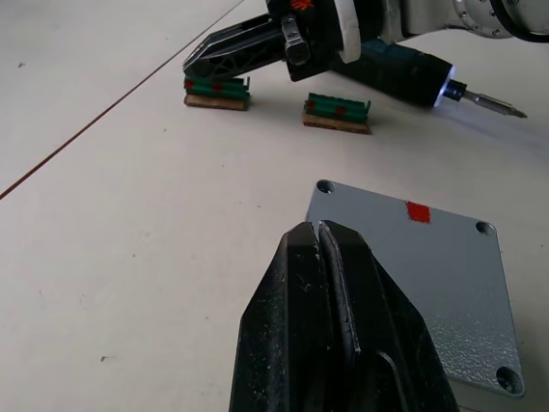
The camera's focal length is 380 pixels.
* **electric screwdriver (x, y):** 406,68
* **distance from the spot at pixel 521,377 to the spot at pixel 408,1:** 205 mm
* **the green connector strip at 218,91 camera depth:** 267 mm
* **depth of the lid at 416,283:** 129 mm
